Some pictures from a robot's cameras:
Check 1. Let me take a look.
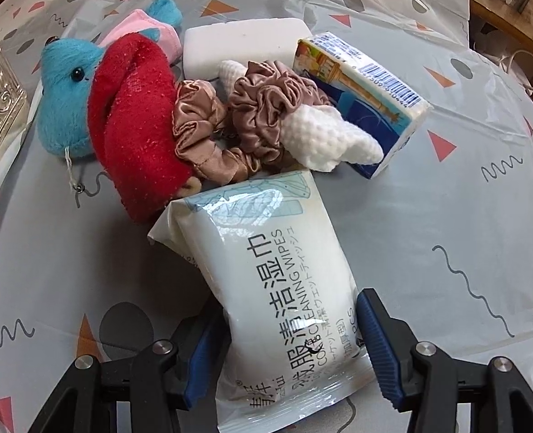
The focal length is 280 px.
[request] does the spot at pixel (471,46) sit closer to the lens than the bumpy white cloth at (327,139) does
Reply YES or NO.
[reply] NO.
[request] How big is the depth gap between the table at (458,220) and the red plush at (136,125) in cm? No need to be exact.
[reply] 5 cm.
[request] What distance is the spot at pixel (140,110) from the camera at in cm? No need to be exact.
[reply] 10 cm.
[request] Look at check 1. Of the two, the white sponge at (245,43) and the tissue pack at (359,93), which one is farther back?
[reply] The white sponge.
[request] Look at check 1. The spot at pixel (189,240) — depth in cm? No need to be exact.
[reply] 9 cm.
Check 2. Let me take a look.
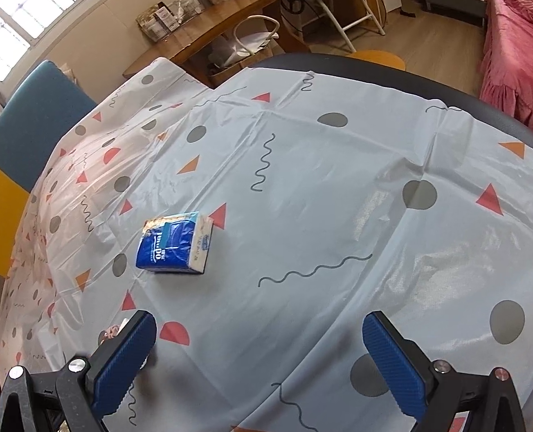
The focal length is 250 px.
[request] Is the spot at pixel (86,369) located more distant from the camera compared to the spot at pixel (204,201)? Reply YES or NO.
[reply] NO.
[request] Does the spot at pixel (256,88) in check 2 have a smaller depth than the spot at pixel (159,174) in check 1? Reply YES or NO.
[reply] NO.
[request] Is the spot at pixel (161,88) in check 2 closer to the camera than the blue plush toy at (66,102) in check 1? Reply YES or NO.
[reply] NO.
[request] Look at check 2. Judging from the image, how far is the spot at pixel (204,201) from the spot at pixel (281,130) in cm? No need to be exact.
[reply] 11 cm.
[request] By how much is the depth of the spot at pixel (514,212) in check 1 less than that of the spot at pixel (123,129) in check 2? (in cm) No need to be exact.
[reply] 30 cm.
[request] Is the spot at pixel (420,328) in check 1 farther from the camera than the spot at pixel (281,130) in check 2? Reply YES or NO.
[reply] NO.
